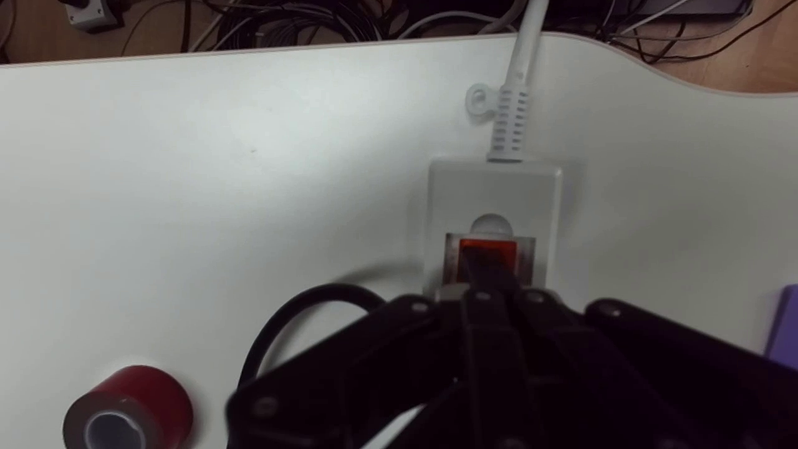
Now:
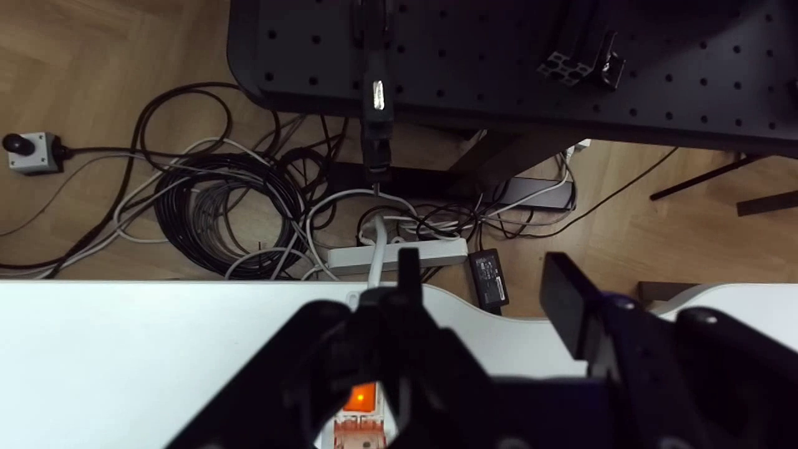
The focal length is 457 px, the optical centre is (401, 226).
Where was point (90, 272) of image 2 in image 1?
hidden
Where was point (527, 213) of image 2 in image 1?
[676, 27]
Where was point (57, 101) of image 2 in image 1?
out of view
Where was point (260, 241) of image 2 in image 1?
hidden
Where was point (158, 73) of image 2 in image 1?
out of view
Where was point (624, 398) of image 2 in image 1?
on the gripper
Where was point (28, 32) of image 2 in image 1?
out of view
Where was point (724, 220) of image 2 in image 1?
out of view
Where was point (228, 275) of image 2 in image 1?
hidden
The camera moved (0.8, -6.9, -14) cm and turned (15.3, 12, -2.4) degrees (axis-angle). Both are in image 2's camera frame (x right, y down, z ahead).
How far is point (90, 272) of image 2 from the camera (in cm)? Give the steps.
In image 1: hidden, so can't triangulate
Depth ≈ 98.9 cm
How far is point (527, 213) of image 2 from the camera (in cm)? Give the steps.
In image 1: (676, 27)
Lens distortion: small
Corrected for the turn = (676, 27) rotated by (-15.3, -12, 2.4) degrees = (549, 179)
Parallax in y = 179 - 213 = -34 px
Pixels from centre = 179 - 226 = -47 px
Depth = (focal length · move down - pixels from centre · move ahead) / parallax = (457 · (-6.9) - (-47) · (-14)) / (-34) = (-3153.3 - 658) / (-34) = -3811.3 / (-34) = 112.1 cm
